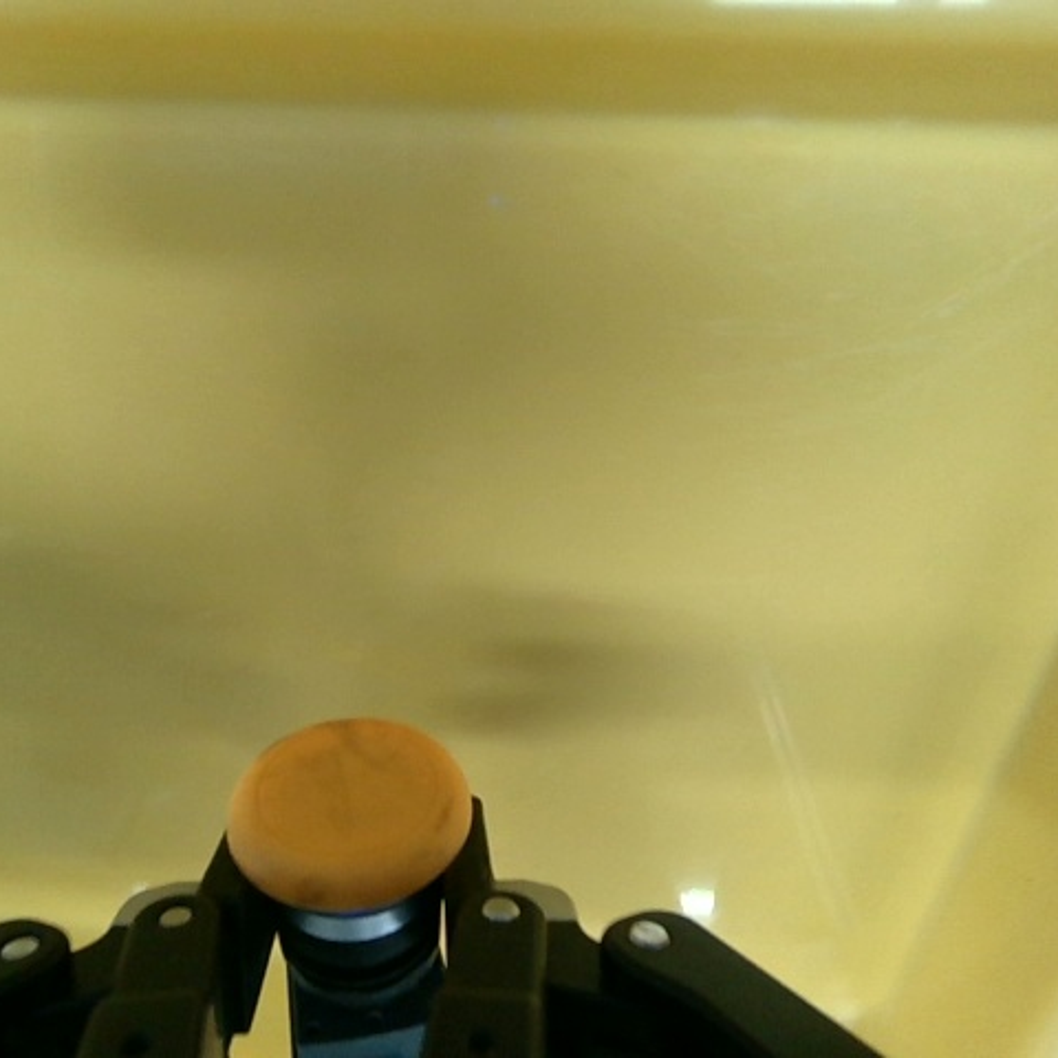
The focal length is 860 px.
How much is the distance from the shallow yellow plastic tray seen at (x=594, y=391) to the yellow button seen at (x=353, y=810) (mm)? ~85mm.
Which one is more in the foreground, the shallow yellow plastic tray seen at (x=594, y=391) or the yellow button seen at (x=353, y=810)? The yellow button.
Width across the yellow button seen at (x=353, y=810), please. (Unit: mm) ~38mm.
